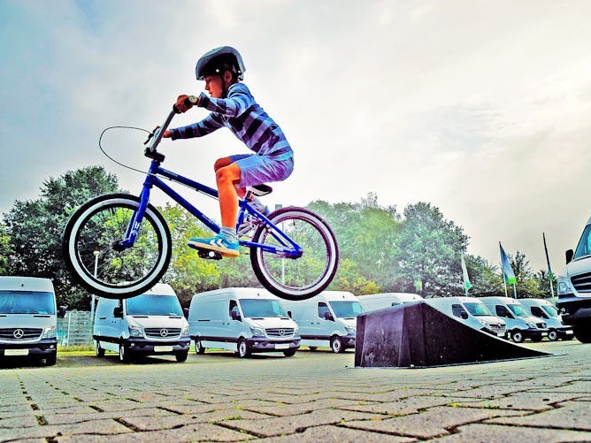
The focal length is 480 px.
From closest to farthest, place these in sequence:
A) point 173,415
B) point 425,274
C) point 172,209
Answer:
point 173,415, point 172,209, point 425,274

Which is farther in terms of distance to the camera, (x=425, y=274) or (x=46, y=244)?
(x=425, y=274)

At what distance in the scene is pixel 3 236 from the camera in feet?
76.8

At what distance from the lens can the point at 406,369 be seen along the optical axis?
609 cm

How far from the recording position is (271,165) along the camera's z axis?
13.4ft

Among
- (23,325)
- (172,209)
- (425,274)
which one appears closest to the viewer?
(172,209)

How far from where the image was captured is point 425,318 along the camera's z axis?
21.2 feet

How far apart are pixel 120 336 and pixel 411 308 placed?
10.9m

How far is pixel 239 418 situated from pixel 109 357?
17.3 metres

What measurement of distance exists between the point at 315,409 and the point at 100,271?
2.48 m

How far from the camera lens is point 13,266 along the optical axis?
806 inches

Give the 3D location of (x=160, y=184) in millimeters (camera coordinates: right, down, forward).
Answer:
(-1183, -326, 4209)

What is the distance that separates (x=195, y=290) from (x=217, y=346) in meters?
15.3

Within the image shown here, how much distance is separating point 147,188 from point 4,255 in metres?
23.5

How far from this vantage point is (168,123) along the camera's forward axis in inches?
151

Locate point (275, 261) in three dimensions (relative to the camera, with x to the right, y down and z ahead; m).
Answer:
(-0.20, 0.41, 4.88)

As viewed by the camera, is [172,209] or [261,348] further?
[261,348]

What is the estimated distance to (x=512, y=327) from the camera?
21132 millimetres

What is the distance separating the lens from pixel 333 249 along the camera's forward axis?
15.4 feet

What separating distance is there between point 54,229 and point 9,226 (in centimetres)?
912

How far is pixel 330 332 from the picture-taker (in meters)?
18.7

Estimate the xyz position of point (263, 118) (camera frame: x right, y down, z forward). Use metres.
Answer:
(-0.28, -0.89, 4.12)

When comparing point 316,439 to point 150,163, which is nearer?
point 316,439
